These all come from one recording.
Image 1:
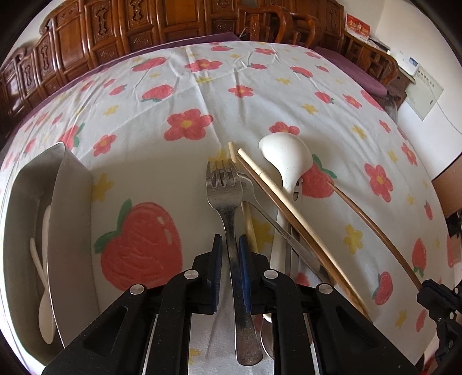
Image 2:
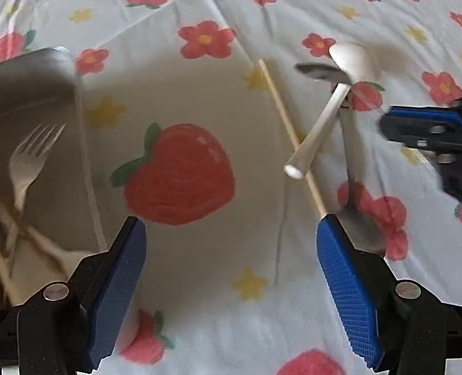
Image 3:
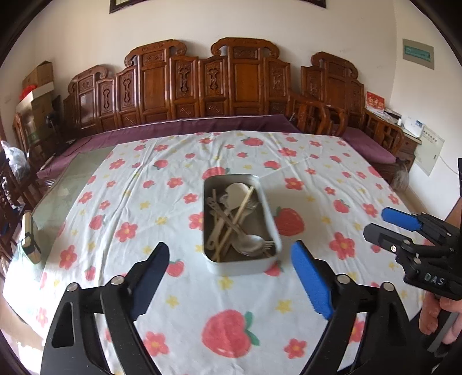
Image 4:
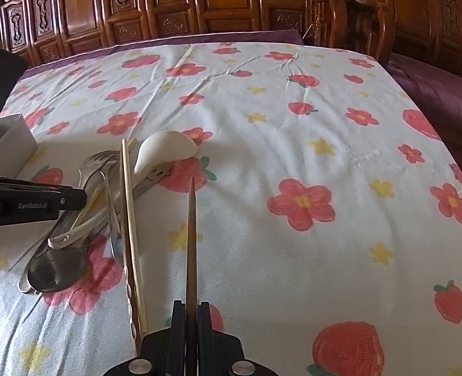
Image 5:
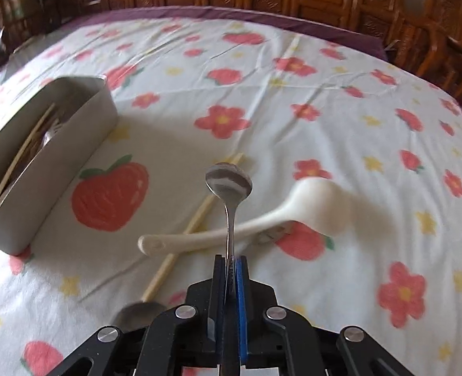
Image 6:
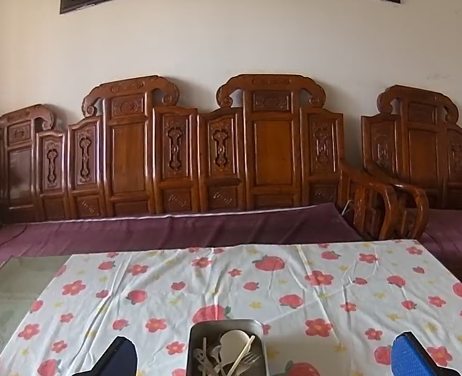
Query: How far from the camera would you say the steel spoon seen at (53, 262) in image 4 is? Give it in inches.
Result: 6.8
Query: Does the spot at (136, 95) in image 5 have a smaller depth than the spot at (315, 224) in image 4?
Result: No
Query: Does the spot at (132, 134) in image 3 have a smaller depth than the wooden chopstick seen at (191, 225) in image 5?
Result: No
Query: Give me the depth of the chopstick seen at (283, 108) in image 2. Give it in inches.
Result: 10.5
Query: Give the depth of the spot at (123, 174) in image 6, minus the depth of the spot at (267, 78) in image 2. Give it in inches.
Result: 48.5
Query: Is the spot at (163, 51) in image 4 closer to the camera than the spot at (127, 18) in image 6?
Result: Yes
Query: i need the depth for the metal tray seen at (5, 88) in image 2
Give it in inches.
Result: 8.9
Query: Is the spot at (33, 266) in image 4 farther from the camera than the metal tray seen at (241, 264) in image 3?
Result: No
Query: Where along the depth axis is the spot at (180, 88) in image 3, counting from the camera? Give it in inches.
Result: 43.2
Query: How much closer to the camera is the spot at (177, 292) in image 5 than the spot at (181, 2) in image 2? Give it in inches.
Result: 6.5
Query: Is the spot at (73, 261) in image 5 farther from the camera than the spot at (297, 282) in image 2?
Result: No
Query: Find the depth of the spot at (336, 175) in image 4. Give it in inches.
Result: 9.8
